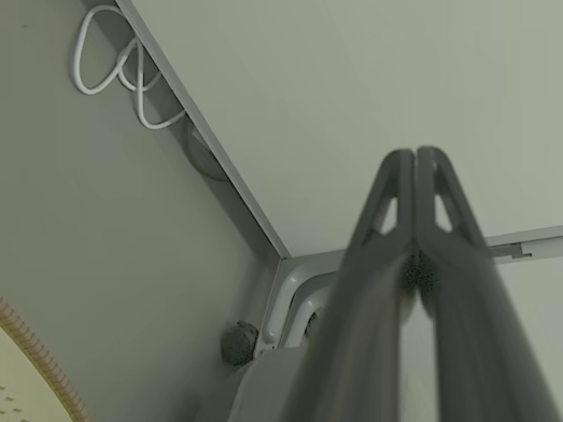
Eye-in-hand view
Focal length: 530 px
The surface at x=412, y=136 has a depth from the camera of 29.9 in.
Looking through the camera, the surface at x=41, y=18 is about 28.0 in away.
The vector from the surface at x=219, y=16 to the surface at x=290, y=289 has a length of 19.9 in.
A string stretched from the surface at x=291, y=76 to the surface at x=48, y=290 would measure 15.0 in.
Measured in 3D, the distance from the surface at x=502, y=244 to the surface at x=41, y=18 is 29.5 in.
